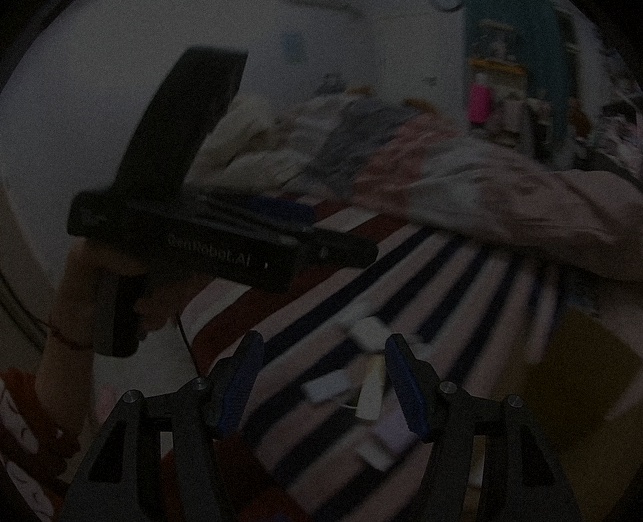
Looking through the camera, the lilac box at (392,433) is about 199 mm away.
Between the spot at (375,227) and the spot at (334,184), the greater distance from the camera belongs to the spot at (334,184).
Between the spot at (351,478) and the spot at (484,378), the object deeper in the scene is the spot at (484,378).
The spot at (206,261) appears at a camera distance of 89 mm.
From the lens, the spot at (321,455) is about 211 mm away.
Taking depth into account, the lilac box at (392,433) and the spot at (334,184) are 574 mm apart.
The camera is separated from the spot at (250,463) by 206 mm.
